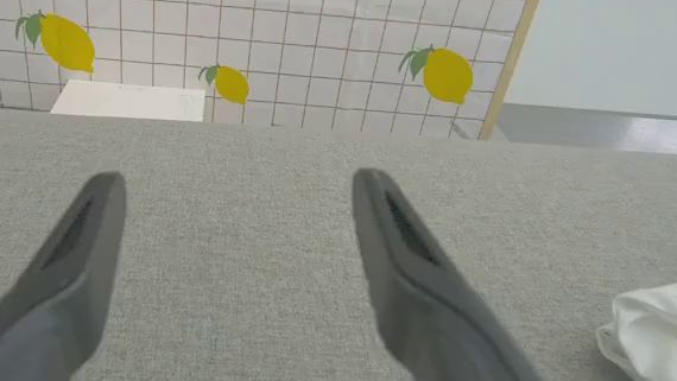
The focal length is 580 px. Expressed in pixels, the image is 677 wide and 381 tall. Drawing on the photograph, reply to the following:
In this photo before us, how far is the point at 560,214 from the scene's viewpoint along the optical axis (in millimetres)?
378

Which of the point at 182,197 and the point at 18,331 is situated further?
the point at 182,197

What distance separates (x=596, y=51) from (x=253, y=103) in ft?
2.21

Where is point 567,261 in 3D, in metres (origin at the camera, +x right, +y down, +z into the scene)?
(0.116, 0.036, 0.337)

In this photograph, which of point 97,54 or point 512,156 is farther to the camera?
point 97,54

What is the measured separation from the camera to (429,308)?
9.5 centimetres

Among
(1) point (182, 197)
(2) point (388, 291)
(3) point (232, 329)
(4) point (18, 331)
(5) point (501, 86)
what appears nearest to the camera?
(4) point (18, 331)

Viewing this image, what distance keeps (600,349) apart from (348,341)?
11.1cm

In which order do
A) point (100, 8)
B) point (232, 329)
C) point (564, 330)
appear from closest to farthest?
1. point (232, 329)
2. point (564, 330)
3. point (100, 8)

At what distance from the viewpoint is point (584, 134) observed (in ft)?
4.25

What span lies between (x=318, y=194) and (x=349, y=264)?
6.1 centimetres

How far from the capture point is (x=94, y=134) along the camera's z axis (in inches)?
14.41

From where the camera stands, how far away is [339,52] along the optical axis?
914mm

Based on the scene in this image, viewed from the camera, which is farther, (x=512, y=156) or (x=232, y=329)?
(x=512, y=156)

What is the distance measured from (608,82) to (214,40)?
79.0 cm

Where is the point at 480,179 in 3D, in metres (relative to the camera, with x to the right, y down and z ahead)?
(0.087, -0.008, 0.397)

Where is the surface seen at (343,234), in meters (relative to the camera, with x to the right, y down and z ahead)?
(0.001, 0.023, 0.321)

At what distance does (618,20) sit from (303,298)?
1.08 m

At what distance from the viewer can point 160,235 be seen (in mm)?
290

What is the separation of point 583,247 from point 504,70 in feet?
2.21

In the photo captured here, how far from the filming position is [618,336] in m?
0.27

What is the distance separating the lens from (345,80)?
0.94 m

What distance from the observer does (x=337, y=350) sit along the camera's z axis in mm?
255
